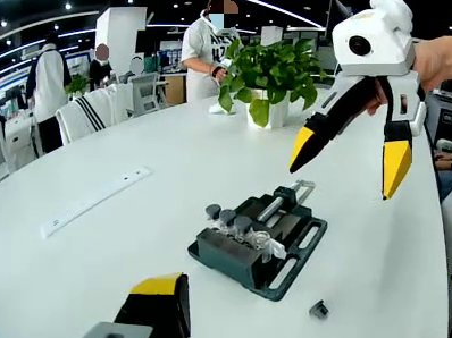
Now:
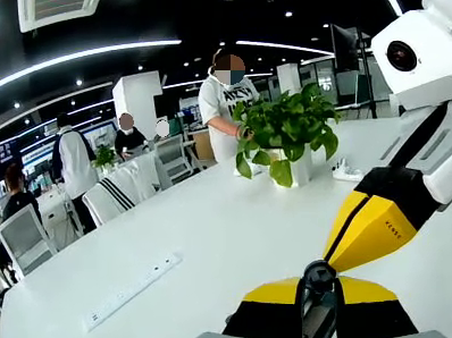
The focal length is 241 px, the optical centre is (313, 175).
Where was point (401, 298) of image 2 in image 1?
[362, 225]
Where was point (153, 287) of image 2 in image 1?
[122, 194]
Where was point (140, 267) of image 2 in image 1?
[108, 177]
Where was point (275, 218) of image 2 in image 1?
[247, 149]
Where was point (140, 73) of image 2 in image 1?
[128, 6]
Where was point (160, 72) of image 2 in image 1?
[148, 9]
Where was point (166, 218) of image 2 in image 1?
[138, 139]
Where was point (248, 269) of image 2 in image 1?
[219, 184]
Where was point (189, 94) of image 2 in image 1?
[169, 37]
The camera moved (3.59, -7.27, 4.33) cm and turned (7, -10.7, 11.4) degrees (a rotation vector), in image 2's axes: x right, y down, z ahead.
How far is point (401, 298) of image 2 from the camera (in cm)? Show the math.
Same point in image 1: (362, 225)
Lens distortion: too large to triangulate
Estimated depth ≈ 28.0 cm
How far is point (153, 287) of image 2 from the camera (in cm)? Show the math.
Same point in image 1: (122, 194)
Lens distortion: too large to triangulate
Estimated depth ≈ 35.4 cm
